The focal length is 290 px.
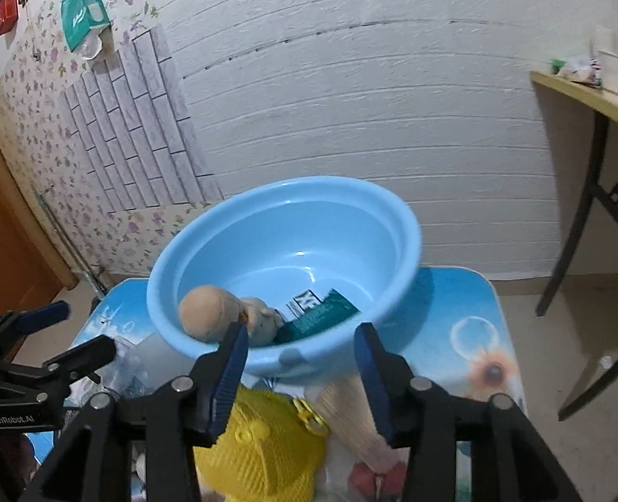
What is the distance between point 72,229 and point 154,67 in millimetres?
1176

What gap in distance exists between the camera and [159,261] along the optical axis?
26.7 centimetres

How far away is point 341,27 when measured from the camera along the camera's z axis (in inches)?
19.04

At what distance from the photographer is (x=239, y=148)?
2.428 ft

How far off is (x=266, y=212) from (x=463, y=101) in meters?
0.530

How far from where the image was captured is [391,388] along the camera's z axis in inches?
2.85

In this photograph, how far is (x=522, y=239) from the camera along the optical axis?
703mm

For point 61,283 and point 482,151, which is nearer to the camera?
point 482,151

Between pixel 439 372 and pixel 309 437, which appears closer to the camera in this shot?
pixel 309 437

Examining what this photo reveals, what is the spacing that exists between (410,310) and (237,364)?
22.4 cm

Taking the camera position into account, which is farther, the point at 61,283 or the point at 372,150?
the point at 61,283

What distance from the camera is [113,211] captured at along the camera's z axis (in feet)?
3.403

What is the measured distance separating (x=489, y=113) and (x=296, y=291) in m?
0.605

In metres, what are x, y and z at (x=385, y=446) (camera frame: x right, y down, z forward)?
(0.059, 0.148, 0.175)

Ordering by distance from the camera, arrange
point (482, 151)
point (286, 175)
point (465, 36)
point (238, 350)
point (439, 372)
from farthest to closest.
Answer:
point (286, 175), point (482, 151), point (465, 36), point (439, 372), point (238, 350)

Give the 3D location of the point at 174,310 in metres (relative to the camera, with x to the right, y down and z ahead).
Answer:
(-0.119, 0.053, 0.232)

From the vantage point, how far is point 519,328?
741 millimetres

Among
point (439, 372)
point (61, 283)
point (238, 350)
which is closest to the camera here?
point (238, 350)

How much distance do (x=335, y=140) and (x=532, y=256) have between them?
72.5 centimetres

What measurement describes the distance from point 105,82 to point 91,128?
216 mm

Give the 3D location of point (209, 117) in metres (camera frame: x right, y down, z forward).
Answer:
(-0.270, -0.367, 0.692)

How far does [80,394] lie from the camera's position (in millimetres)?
227

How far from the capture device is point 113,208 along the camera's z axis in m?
1.022
